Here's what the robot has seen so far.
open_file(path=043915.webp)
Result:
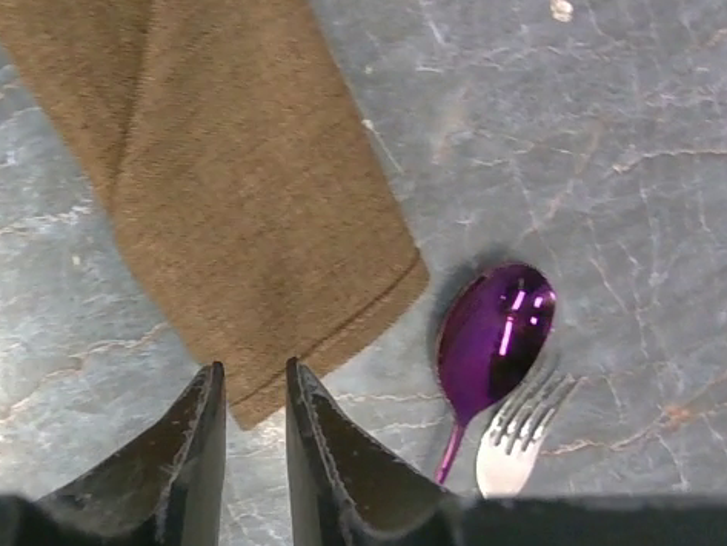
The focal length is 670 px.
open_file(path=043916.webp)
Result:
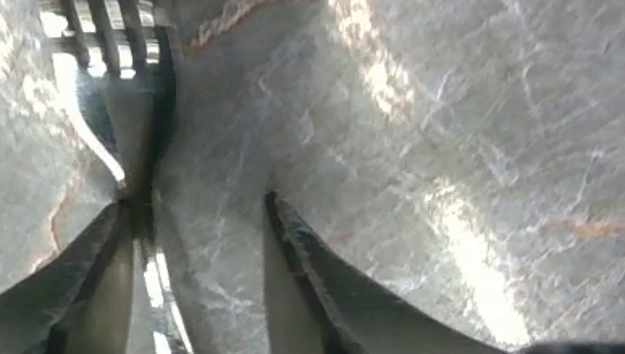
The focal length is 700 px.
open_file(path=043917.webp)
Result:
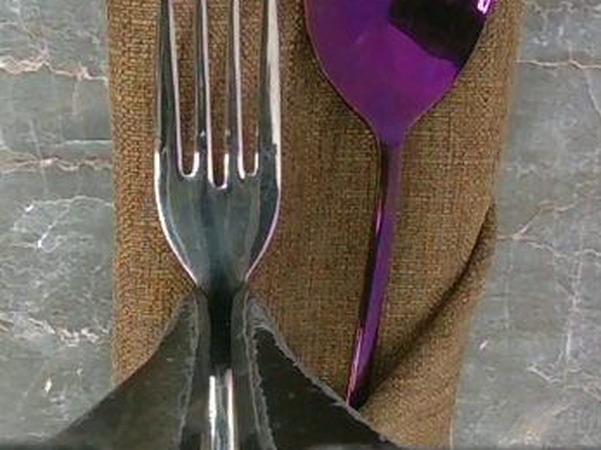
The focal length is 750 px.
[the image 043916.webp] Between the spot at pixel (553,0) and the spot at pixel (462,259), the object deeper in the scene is the spot at pixel (462,259).
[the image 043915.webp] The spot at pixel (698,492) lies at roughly 284 millimeters from the camera.
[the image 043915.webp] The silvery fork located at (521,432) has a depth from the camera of 258 millimeters.
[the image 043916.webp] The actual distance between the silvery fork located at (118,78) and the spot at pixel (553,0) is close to 82 millimeters.
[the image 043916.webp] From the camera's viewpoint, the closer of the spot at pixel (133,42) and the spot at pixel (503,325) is the spot at pixel (133,42).
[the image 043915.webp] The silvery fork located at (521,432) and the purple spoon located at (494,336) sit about 53 millimeters from each other.
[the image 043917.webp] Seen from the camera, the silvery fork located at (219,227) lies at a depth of 139 millimeters.
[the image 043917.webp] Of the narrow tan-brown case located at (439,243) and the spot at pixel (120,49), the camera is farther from the narrow tan-brown case located at (439,243).
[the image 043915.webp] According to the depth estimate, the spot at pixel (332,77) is 184 millimeters from the camera.
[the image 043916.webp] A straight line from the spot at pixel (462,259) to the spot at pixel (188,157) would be 68 millimeters long.
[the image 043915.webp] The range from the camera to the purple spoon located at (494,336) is 226 millimeters.
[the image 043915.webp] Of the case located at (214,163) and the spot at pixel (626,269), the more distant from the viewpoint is the spot at pixel (626,269).
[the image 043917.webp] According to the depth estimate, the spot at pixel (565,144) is 190 millimeters from the camera.
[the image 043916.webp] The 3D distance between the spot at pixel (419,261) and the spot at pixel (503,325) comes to 31 millimeters.
